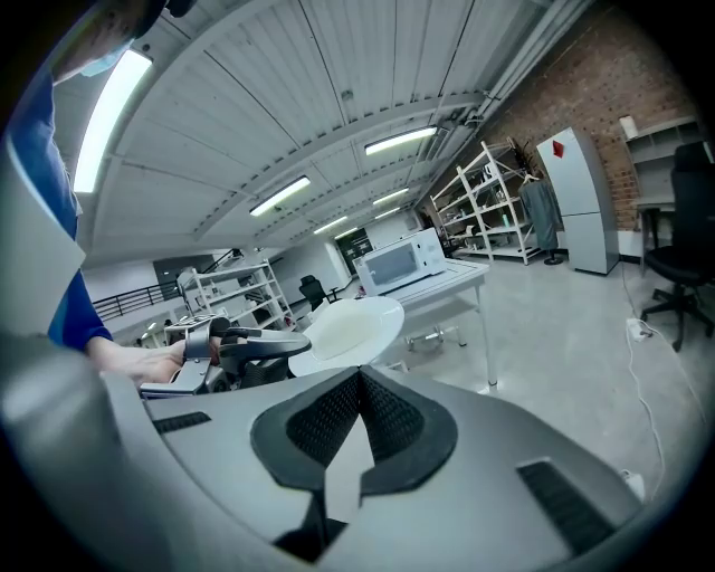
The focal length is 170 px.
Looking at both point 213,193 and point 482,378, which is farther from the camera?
point 213,193

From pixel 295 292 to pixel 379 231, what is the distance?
3236 millimetres

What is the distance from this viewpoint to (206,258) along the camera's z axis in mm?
3470

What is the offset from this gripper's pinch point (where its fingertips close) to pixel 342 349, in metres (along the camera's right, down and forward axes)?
(-0.015, 0.031, 0.107)

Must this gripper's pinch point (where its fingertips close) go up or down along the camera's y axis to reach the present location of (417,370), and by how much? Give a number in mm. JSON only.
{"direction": "down", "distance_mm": 692}

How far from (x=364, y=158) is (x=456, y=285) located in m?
3.608

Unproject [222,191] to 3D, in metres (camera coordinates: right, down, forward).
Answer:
(-2.232, -1.532, 2.099)

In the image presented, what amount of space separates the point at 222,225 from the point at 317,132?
277.2 centimetres

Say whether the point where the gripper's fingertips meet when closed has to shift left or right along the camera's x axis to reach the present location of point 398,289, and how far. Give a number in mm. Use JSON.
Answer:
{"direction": "right", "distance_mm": 236}

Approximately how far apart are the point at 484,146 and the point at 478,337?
2.814 meters

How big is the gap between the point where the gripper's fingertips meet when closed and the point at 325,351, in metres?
0.121

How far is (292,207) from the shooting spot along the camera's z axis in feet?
12.977

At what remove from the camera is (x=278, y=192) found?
2.439m

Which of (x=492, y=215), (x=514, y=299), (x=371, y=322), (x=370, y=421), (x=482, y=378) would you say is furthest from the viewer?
(x=492, y=215)

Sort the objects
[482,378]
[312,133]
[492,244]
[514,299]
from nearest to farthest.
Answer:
[482,378], [514,299], [312,133], [492,244]

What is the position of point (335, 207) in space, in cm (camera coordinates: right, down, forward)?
(-72.3, -237.6, 483.8)

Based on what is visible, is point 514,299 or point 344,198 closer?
point 514,299

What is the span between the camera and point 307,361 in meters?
0.207

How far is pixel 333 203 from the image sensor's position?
4604mm

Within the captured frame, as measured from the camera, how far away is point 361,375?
98 millimetres

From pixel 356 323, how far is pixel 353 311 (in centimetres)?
1.9

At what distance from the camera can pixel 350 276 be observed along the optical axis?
515.7 cm

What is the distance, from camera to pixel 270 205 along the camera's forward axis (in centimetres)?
265.5

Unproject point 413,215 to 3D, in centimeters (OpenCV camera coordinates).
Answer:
(171.3, -221.1, 495.2)

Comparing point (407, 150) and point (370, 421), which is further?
point (407, 150)

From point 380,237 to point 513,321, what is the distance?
170.75 inches

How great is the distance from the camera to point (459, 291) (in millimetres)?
746
